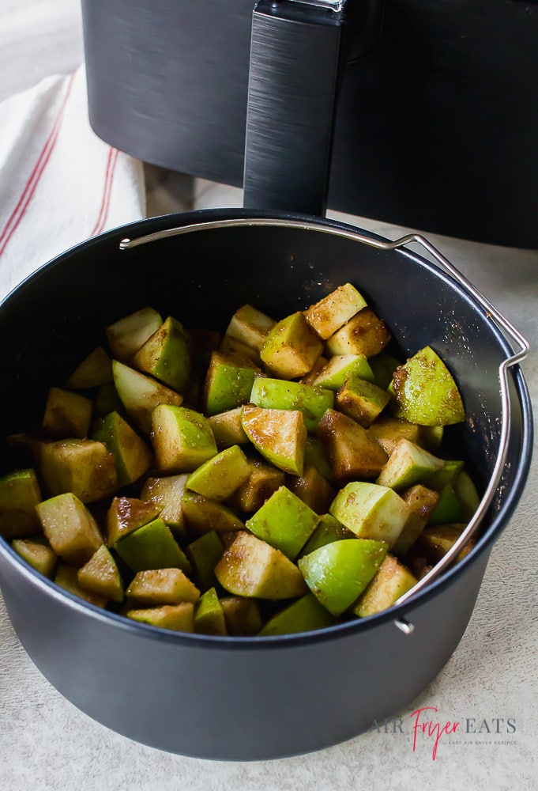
Between the green apple chunk near <258, 570> and the metal handle near <467, 287>, the distance is 131 millimetres.
In this image, the depth of the metal handle near <467, 287> is roughly 460 millimetres.
The spot at <89, 480> lies at a distance from the spot at <452, 56> of about 214 millimetres.
A straight line from the spot at <136, 392> to the spot at <373, 104> would be 152 millimetres long.
Measured from the camera, the green apple chunk near <258, 570> is 416 millimetres away.
Along the camera's viewing axis, the spot at <452, 56> is 487 millimetres out.
